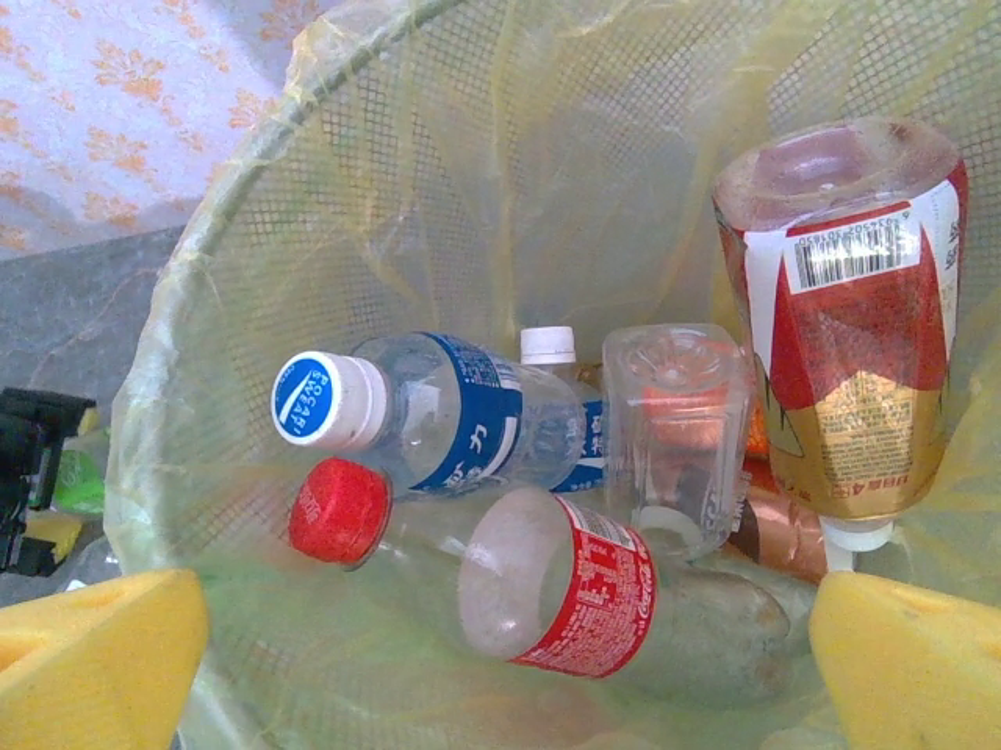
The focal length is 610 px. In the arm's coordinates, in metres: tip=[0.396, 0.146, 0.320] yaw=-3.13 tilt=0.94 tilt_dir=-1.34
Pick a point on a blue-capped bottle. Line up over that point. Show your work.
Blue-capped bottle: at (415, 419)
Where the gripper would land: (622, 639)
Offset right in the image ≈ -0.055 m
Offset up in the image ≈ 0.066 m
Image right, in the arm's axes = (cos(yaw), sin(yaw)) = (cos(-3.13), sin(-3.13)) = (-1.000, -0.012)
Image up, in the arm's axes = (-sin(yaw), cos(yaw)) = (0.012, -1.000)
Move = offset right × image right + offset up × image up = -0.055 × (-1.000, -0.012) + 0.066 × (0.012, -1.000) = (0.056, -0.065) m
Goal = tip + move = (0.396, 0.146) + (0.056, -0.065) = (0.452, 0.081) m
Length of the move = √(0.056² + (-0.065)²) = 0.086 m
Lined up before moving (within 0.02 m)? 0.086 ≥ 0.02, so no
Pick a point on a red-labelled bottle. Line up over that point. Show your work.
Red-labelled bottle: at (563, 586)
Where the gripper would land: (622, 639)
Offset right in the image ≈ -0.015 m
Offset up in the image ≈ 0.016 m
Image right, in the arm's axes = (cos(yaw), sin(yaw)) = (cos(-3.13), sin(-3.13)) = (-1.000, -0.012)
Image up, in the arm's axes = (-sin(yaw), cos(yaw)) = (0.012, -1.000)
Move = offset right × image right + offset up × image up = -0.015 × (-1.000, -0.012) + 0.016 × (0.012, -1.000) = (0.015, -0.016) m
Goal = tip + move = (0.396, 0.146) + (0.015, -0.016) = (0.411, 0.130) m
Length of the move = √(0.015² + (-0.016)²) = 0.022 m
Lined up before moving (within 0.02 m)? 0.022 ≥ 0.02, so no
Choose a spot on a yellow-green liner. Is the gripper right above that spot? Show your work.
Yellow-green liner: at (471, 188)
Where the gripper would land: (622, 639)
Offset right in the image ≈ -0.041 m
Offset up in the image ≈ 0.168 m
Image right, in the arm's axes = (cos(yaw), sin(yaw)) = (cos(-3.13), sin(-3.13)) = (-1.000, -0.012)
Image up, in the arm's axes = (-sin(yaw), cos(yaw)) = (0.012, -1.000)
Move = offset right × image right + offset up × image up = -0.041 × (-1.000, -0.012) + 0.168 × (0.012, -1.000) = (0.043, -0.168) m
Goal = tip + move = (0.396, 0.146) + (0.043, -0.168) = (0.439, -0.022) m
Length of the move = √(0.043² + (-0.168)²) = 0.173 m
Lined up (within 0.02 m)? 0.173 ≥ 0.02, so no
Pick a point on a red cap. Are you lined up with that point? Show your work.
Red cap: at (340, 507)
Where the gripper would land: (622, 639)
Offset right in the image ≈ -0.071 m
Offset up in the image ≈ 0.034 m
Image right, in the arm's axes = (cos(yaw), sin(yaw)) = (cos(-3.13), sin(-3.13)) = (-1.000, -0.012)
Image up, in the arm's axes = (-sin(yaw), cos(yaw)) = (0.012, -1.000)
Move = offset right × image right + offset up × image up = -0.071 × (-1.000, -0.012) + 0.034 × (0.012, -1.000) = (0.071, -0.033) m
Goal = tip + move = (0.396, 0.146) + (0.071, -0.033) = (0.467, 0.113) m
Length of the move = √(0.071² + (-0.033)²) = 0.078 m
Lined up (within 0.02 m)? 0.078 ≥ 0.02, so no
